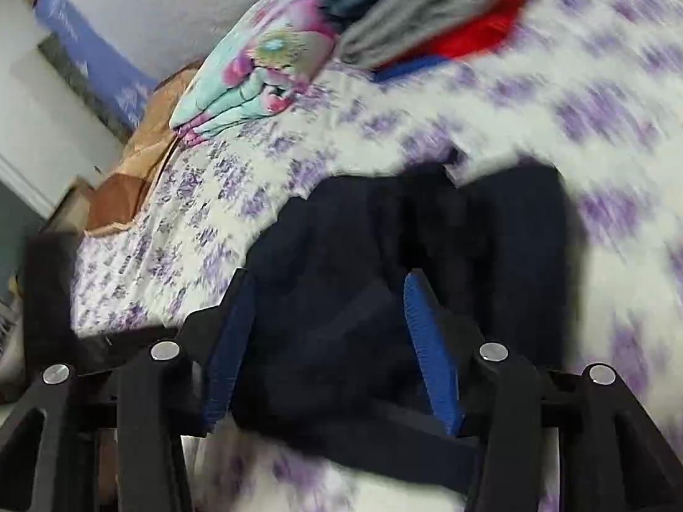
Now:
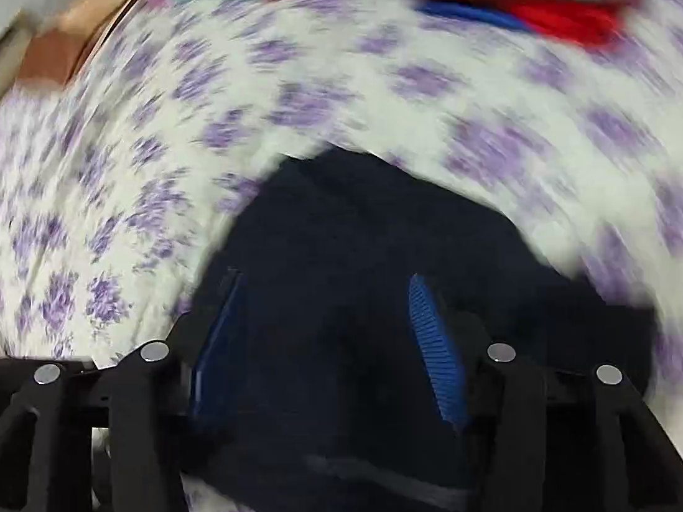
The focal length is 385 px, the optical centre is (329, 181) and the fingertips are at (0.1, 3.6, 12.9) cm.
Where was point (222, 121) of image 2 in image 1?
[254, 197]
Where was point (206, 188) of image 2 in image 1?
[247, 241]
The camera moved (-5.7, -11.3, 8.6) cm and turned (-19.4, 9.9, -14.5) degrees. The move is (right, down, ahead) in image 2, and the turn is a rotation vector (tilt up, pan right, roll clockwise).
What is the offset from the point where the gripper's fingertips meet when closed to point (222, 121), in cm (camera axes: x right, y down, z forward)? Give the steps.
In image 1: (254, 197)
Lens distortion: small
Without the rotation = (254, 197) rotated by (19.4, -9.9, 14.5) degrees = (191, 30)
Parallax in y = 30 - 121 = -91 px
Pixels from centre = 30 - 181 = -151 px
Depth = (focal length × move down - pixels from centre × move ahead) / parallax = (385 × (-11.3) - (-151) × 8.6) / (-91) = (-4350.5 - (-1298.6)) / (-91) = -3051.9 / (-91) = 33.5 cm
Right of the camera ≈ -9.7 cm
Down from the camera ≈ -5.4 cm
Offset = (right, down, depth) - fingertips = (-9.7, -5.4, 33.5) - (0.1, 3.6, 12.9) = (-9.8, -9.0, 20.6) cm
Between the fingers? no
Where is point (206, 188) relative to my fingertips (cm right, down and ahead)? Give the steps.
In image 1: (247, 241)
Lens distortion: small
Without the rotation = (247, 241) rotated by (19.4, -9.9, 14.5) degrees = (176, 77)
Parallax in y = 77 - 188 = -111 px
Pixels from centre = 77 - 181 = -104 px
Depth = (focal length × move down - pixels from centre × move ahead) / parallax = (385 × (-11.3) - (-104) × 8.6) / (-111) = (-4350.5 - (-894.4)) / (-111) = -3456.1 / (-111) = 31.1 cm
Right of the camera ≈ -10.4 cm
Down from the camera ≈ 0.6 cm
Offset = (right, down, depth) - fingertips = (-10.4, 0.6, 31.1) - (0.1, 3.6, 12.9) = (-10.5, -3.0, 18.2) cm
Between the fingers? no
